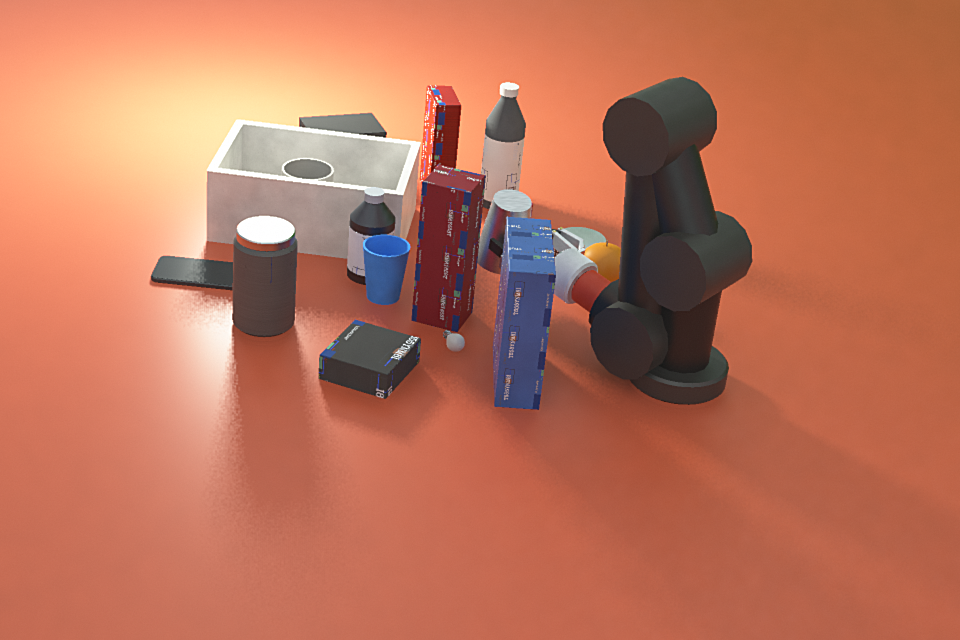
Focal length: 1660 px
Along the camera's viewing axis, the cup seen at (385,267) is 2.41m out.
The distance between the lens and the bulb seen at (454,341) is 2.33m.
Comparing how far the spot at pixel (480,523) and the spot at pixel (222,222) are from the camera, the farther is the spot at pixel (222,222).
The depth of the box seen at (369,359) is 2.24m.
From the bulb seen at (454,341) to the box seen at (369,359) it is 0.15m.
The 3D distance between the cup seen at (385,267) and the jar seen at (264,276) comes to 0.20m.
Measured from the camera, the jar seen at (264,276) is 2.28m away.
